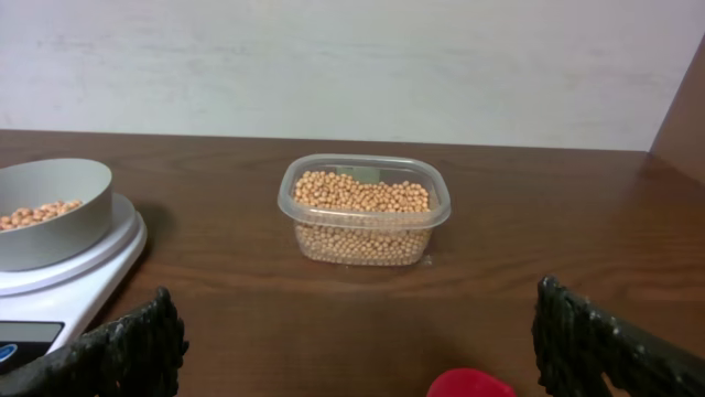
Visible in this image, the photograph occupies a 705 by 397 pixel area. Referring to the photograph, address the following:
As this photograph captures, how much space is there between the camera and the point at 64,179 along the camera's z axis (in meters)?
0.337

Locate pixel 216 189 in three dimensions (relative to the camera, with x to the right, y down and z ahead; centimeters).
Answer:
(-17.4, -1.0, 46.7)

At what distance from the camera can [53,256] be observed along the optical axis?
0.274 m

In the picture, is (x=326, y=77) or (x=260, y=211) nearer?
(x=260, y=211)

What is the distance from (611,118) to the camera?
1.996 feet

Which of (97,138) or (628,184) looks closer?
(628,184)

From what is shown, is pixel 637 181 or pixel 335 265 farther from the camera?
pixel 637 181

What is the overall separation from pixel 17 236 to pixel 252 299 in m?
0.173

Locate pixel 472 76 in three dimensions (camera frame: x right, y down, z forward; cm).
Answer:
(19.5, -19.1, 56.6)

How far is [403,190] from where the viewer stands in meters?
0.391

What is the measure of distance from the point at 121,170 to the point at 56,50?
22.7 centimetres

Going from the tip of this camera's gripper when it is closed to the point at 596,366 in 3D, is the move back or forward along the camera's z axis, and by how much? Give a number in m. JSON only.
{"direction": "back", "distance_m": 0.029}

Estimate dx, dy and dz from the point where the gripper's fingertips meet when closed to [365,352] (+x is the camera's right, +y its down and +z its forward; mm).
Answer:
(12, 84, 178)

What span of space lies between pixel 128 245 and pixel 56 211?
0.238 ft

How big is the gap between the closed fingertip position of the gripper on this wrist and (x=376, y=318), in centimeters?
21.7

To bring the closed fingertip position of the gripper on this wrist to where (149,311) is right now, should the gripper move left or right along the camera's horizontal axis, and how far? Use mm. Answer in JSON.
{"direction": "left", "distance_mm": 49}

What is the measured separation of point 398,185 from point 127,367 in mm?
337

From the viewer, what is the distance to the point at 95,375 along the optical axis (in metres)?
0.068

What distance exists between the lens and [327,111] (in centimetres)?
59.1

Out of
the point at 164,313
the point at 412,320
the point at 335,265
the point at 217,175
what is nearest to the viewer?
the point at 164,313

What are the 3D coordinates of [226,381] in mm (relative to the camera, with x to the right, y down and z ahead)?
(-86, 129, 248)

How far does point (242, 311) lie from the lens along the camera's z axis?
30.0cm

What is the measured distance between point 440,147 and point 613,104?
29.7 cm

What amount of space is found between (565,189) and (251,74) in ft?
1.637

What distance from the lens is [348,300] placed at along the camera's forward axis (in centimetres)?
31.6

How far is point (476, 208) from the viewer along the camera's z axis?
0.451m

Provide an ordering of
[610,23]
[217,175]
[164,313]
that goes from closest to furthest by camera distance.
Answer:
[164,313] → [217,175] → [610,23]
